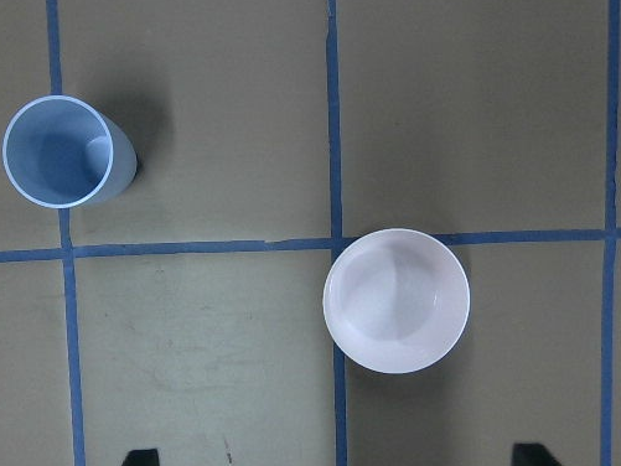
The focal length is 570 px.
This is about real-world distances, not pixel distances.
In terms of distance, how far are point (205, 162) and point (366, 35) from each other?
0.582 ft

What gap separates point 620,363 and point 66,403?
50.3cm

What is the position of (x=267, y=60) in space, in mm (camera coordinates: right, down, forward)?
(-38, -149, 499)

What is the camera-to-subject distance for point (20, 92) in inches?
19.57

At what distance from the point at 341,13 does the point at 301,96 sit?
0.08 meters

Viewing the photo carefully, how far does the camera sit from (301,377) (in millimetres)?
515

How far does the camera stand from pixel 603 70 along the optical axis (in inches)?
19.91

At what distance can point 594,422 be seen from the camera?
52.4cm

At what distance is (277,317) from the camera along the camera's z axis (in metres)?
0.51

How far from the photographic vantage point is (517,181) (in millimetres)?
510

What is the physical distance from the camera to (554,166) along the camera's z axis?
1.672 feet

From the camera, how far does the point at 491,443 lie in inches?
20.59

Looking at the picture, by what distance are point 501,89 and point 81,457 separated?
1.643 ft

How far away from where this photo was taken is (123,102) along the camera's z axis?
1.639ft

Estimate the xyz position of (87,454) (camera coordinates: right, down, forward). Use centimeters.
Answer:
(-20.5, 20.4, 51.5)

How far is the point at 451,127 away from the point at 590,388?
0.27m

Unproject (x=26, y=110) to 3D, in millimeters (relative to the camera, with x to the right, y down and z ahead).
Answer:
(-208, -90, 415)

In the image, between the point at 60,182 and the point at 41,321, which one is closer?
the point at 60,182

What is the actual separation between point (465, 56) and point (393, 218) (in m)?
0.15

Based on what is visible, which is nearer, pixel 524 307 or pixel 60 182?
pixel 60 182

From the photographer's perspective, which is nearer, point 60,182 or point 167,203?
point 60,182
